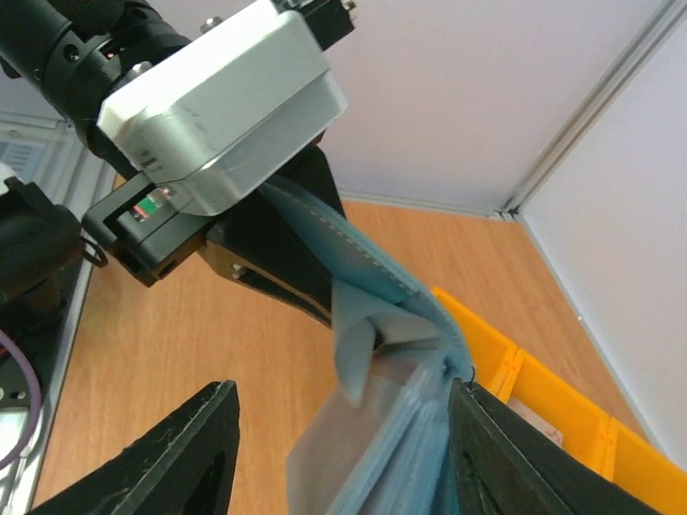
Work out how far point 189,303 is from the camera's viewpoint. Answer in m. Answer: Somewhere near 0.479 meters.
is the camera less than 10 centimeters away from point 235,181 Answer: yes
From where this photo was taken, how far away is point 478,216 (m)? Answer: 0.795 meters.
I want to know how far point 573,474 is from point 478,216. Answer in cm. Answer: It comes to 77.8 centimeters.
